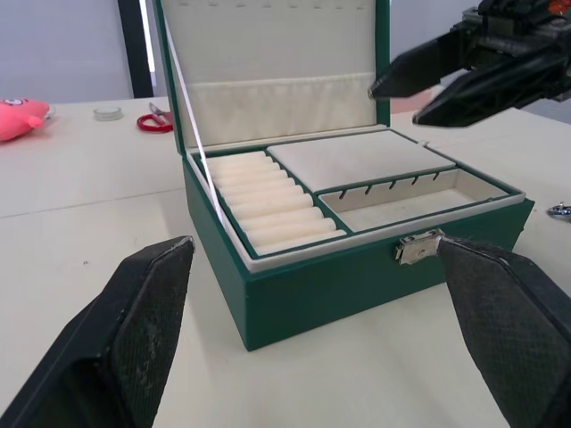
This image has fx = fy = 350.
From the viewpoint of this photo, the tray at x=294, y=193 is 25.4 cm away.
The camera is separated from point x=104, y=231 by 29.9 cm.
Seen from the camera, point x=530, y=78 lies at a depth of 16.6 cm.
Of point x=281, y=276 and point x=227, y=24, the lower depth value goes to point x=281, y=276.
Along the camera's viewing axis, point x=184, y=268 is 9.3 cm out.
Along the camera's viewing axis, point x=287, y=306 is 19.5 cm out.
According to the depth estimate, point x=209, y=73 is 31.9 cm from the camera.
